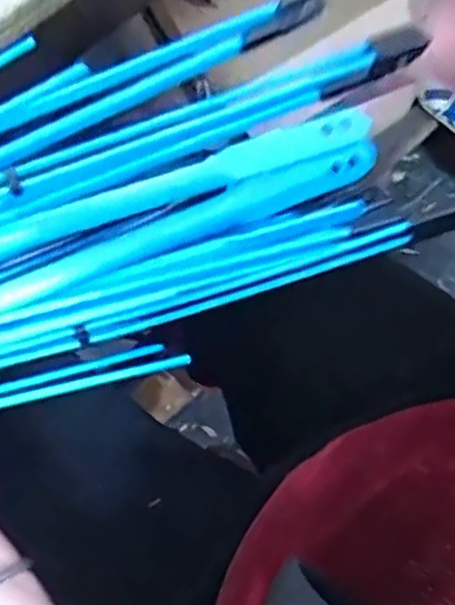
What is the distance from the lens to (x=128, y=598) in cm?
34.5

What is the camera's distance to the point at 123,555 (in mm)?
363

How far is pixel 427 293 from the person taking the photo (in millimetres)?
466

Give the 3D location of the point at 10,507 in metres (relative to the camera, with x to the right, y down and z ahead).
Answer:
(-0.113, 0.109, 0.348)

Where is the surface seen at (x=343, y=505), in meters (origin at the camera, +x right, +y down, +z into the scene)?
(0.051, 0.091, 0.290)

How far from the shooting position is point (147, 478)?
40.9 cm

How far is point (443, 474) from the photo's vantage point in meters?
0.264

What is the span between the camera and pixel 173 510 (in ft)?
1.317

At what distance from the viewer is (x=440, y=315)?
46.3cm

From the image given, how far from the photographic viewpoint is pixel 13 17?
0.368 metres

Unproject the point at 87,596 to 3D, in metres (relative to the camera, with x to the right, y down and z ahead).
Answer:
(-0.072, 0.152, 0.333)

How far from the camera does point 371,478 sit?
291 millimetres
